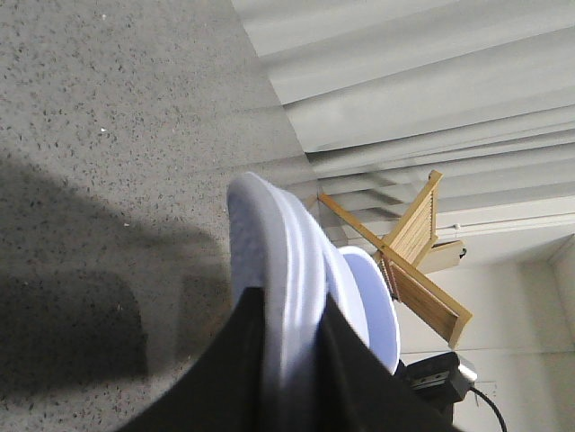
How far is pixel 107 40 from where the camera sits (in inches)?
11.79

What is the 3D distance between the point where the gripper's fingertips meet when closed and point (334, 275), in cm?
4.5

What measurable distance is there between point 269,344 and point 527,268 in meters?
2.026

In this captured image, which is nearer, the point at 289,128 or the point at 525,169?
the point at 289,128

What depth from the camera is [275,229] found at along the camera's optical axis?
10.7cm

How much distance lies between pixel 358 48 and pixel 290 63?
0.107 metres

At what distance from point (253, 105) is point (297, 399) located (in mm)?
556

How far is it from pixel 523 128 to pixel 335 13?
51.6 centimetres

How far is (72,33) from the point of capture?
0.266m

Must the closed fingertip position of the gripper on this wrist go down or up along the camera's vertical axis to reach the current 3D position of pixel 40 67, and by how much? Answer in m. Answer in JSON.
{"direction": "up", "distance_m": 0.103}

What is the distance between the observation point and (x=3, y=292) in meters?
0.198

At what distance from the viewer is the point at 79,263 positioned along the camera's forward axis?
24.7 cm

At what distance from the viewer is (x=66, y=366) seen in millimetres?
228

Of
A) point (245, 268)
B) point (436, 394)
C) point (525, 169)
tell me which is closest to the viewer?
point (245, 268)

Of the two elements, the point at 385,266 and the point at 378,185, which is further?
the point at 378,185

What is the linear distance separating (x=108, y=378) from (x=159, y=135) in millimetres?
179

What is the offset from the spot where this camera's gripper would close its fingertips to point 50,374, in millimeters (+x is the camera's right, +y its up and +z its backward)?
(-115, -53, -101)

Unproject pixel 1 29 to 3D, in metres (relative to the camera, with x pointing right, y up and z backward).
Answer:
(-0.139, 0.082, -0.216)

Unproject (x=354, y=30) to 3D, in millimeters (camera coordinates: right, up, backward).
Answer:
(100, 254, -674)

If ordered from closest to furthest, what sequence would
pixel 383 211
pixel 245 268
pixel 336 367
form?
pixel 336 367, pixel 245 268, pixel 383 211

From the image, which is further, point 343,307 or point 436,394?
point 436,394

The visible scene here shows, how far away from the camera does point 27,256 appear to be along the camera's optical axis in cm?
21.3

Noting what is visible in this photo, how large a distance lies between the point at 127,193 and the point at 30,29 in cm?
11.0

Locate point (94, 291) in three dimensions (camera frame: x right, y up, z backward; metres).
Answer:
(-0.111, -0.053, -0.256)

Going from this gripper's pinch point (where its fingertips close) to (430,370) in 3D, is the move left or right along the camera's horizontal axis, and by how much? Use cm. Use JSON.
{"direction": "right", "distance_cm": 13.2}

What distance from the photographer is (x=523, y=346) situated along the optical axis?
177.1 centimetres

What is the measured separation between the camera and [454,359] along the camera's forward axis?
0.419 meters
